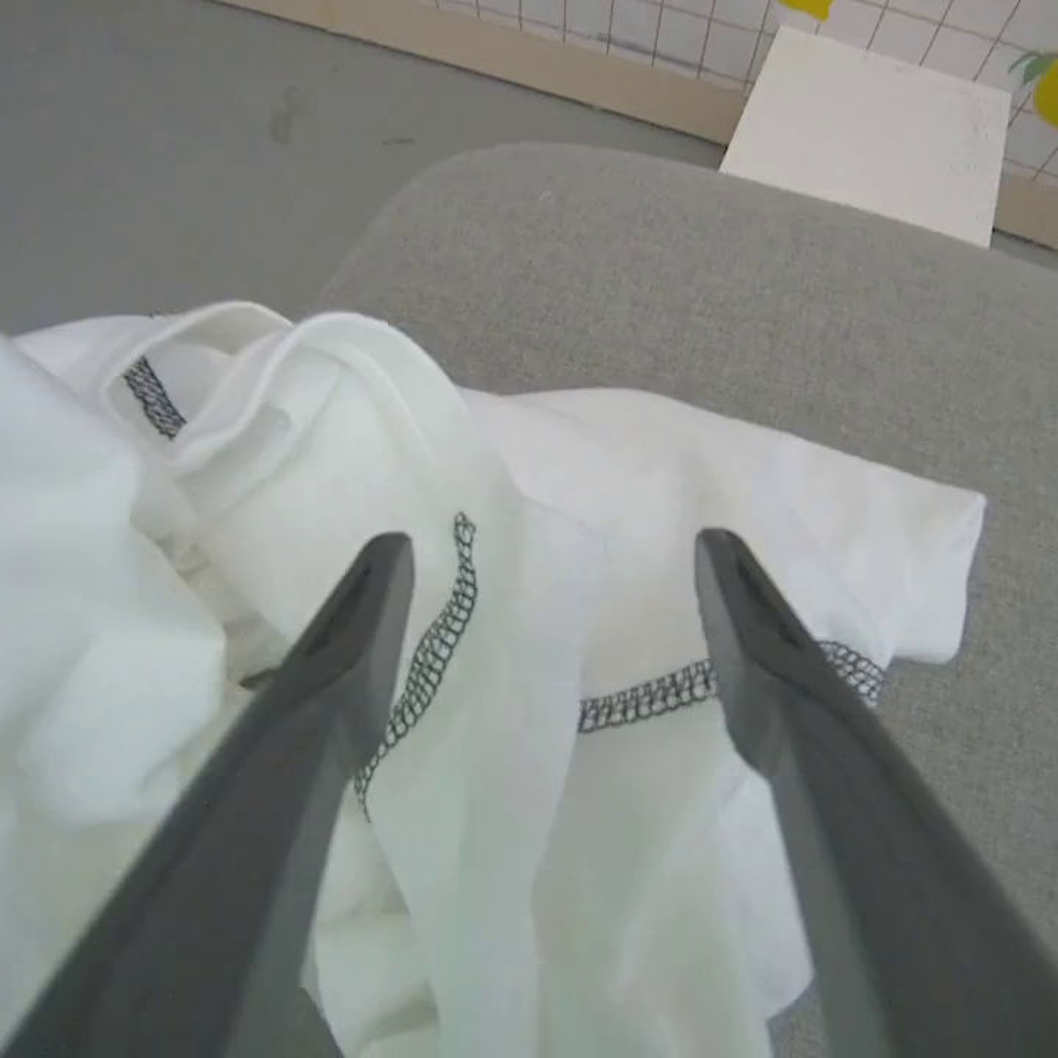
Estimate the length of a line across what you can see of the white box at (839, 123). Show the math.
Physical size ≈ 23.1 cm
Edges: (750, 98), (1000, 169)
Size in pixels = √((1000 - 750)² + (169 - 98)²) = 260 px
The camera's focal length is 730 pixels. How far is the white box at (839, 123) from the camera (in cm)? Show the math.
Distance = focal length · physical size / size in pixels = 730 · 23.1 / 260 = 64.9 cm
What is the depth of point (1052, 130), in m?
0.638
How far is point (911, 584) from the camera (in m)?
0.179
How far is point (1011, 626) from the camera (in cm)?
21.3
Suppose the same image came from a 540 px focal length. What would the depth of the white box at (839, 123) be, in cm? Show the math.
Distance = focal length · physical size / size in pixels = 540 · 23.1 / 260 = 48.0 cm
